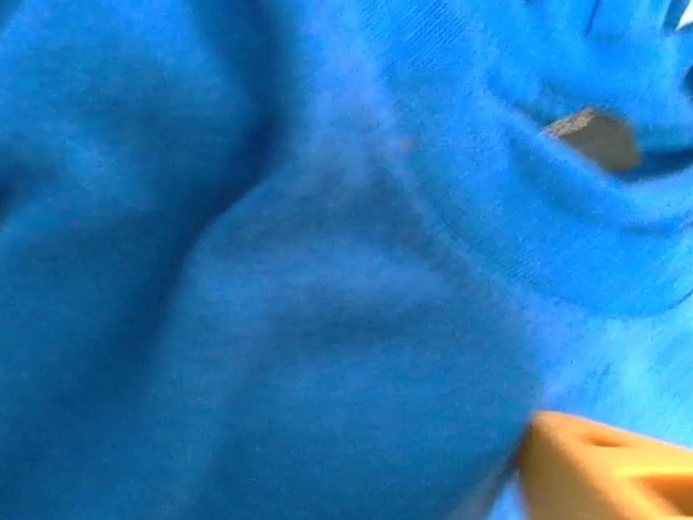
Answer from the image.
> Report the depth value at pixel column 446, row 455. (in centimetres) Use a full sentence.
Pixel column 446, row 455 has a depth from the camera of 8.9cm.
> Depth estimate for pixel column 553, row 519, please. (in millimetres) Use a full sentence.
The camera sees pixel column 553, row 519 at a depth of 87mm.
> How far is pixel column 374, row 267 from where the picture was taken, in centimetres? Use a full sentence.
Along the camera's viewing axis, pixel column 374, row 267 is 8.7cm out.
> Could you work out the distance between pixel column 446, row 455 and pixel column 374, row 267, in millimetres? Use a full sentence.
Pixel column 446, row 455 and pixel column 374, row 267 sit about 30mm from each other.
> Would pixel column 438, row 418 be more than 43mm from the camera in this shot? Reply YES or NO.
YES
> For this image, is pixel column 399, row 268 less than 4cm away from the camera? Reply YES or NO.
NO
